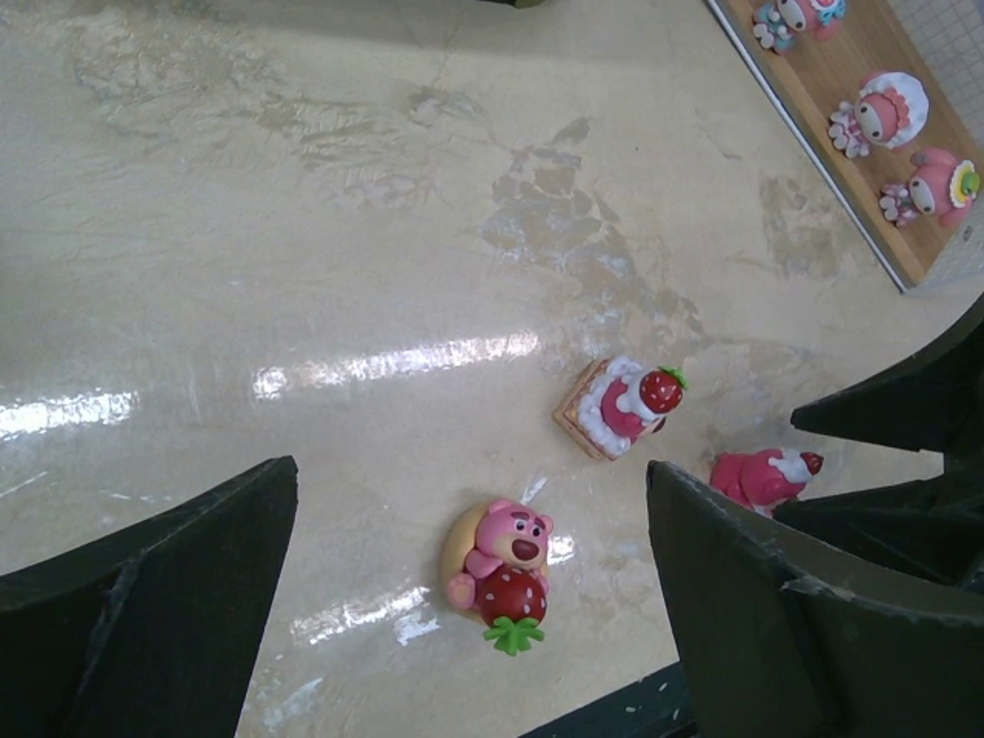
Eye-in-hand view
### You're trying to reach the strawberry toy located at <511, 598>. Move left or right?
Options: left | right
right

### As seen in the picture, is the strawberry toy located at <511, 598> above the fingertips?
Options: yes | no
no

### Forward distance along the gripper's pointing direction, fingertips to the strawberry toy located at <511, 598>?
20 mm.

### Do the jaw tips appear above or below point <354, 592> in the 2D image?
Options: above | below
above

